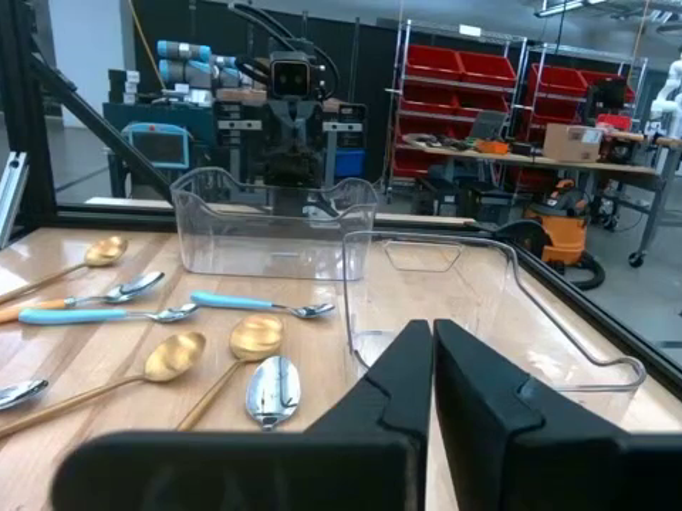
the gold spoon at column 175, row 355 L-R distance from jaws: 18.5 centimetres left.
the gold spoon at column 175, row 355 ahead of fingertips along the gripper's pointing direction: 22.5 centimetres.
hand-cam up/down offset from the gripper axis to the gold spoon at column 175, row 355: 15.3 centimetres down.
